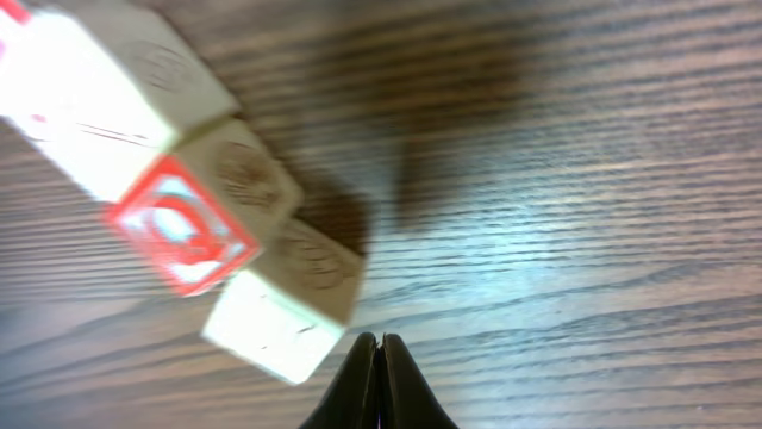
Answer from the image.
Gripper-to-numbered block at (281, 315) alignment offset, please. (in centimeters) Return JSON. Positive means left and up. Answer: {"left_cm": 2.4, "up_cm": 0.8}
